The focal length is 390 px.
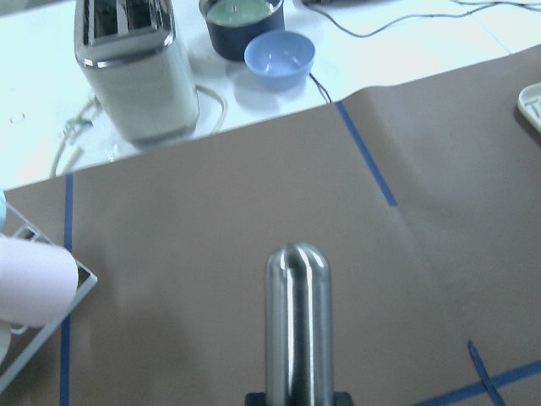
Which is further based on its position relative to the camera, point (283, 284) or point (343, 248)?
point (343, 248)

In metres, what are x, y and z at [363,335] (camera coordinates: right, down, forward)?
(0.102, 0.143, 0.431)

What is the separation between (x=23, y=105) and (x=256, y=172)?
0.555 meters

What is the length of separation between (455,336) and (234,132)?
41.5 cm

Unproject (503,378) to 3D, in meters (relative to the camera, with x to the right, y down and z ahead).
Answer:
(0.228, 0.170, 0.383)

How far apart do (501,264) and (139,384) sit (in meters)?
0.433

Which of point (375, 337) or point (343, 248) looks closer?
point (375, 337)

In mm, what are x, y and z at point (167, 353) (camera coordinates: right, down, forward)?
(-118, 170, 451)

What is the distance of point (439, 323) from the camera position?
42.5 cm

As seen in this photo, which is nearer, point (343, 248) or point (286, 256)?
point (286, 256)

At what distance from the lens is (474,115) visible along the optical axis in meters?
0.594

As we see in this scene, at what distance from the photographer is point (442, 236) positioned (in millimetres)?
486

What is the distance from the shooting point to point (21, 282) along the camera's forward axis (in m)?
0.301

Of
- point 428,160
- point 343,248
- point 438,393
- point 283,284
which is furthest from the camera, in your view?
point 428,160

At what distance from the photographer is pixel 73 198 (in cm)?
57.4

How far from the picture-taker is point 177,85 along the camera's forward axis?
63.3cm

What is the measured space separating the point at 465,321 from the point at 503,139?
28.9 centimetres

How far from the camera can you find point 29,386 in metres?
0.435

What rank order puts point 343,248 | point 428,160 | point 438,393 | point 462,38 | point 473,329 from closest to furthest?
1. point 438,393
2. point 473,329
3. point 343,248
4. point 428,160
5. point 462,38

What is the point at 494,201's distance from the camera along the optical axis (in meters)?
0.506

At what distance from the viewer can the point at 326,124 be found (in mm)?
613

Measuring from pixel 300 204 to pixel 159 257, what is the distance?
202 millimetres

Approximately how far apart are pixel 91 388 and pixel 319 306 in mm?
426
